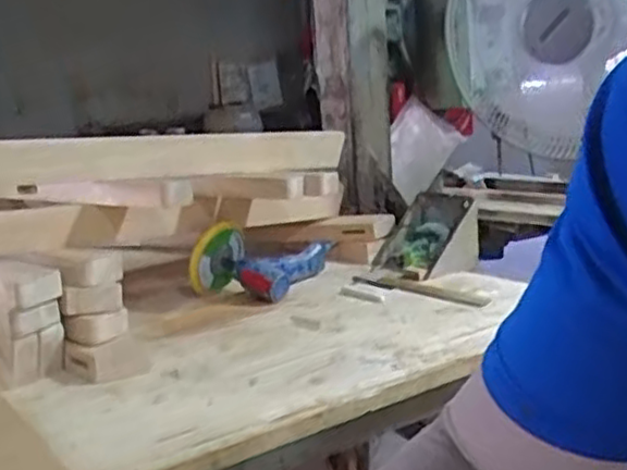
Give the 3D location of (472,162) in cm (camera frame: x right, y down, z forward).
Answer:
(43.9, -19.9, 207.0)

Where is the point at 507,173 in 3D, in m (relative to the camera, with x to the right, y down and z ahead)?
(0.542, -0.172, 2.103)

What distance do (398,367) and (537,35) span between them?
2.246 feet

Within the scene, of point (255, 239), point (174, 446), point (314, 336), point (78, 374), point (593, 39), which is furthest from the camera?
point (255, 239)

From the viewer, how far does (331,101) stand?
146.9 cm

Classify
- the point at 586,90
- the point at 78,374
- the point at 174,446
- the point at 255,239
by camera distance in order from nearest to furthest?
the point at 174,446
the point at 78,374
the point at 255,239
the point at 586,90

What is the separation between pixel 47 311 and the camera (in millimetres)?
820

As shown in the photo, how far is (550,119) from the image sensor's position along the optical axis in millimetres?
1763

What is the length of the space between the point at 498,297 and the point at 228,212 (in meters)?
0.427

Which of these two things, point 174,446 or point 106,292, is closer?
point 174,446

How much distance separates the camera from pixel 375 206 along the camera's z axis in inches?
58.86

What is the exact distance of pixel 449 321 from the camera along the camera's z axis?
973 millimetres

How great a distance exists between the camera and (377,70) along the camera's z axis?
145.1cm

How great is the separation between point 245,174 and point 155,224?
0.611 feet

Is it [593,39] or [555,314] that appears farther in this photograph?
[593,39]

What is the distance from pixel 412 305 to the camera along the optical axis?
105.6 centimetres

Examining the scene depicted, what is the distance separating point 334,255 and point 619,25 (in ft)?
2.066

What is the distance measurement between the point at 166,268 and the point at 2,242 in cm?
55.2

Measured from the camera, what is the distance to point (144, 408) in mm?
731

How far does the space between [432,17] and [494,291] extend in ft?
2.713

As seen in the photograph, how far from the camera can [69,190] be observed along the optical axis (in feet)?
3.103

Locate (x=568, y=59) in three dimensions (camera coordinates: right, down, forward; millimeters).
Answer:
(410, -283, 1213)

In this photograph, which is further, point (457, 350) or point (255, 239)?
point (255, 239)
